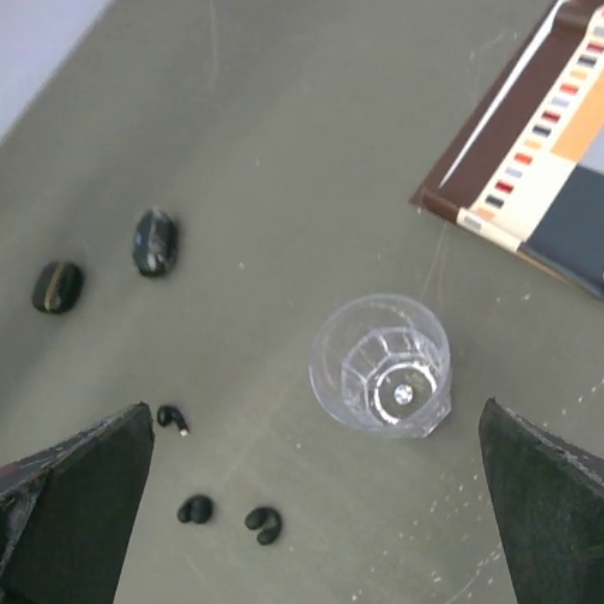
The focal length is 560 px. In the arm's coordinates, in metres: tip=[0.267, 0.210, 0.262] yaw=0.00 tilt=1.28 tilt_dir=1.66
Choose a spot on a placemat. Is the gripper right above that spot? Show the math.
Placemat: at (538, 175)
Going straight down, the gripper lands at: (434, 509)
Offset right in the image ≈ 0.100 m
Offset up in the image ≈ 0.241 m
Image right, in the arm's axes = (cos(yaw), sin(yaw)) = (cos(0.00), sin(0.00)) = (1.000, 0.000)
Image up, in the arm's axes = (-sin(yaw), cos(yaw)) = (0.000, 1.000)
Move = offset right · image right + offset up · image up = 0.100 · (1.000, 0.000) + 0.241 · (0.000, 1.000) = (0.100, 0.241) m
New position = tip + move = (0.267, 0.210) + (0.100, 0.241) = (0.367, 0.451) m
Length of the move = √(0.100² + 0.241²) = 0.261 m
Lined up (within 0.02 m)? 0.261 ≥ 0.02, so no
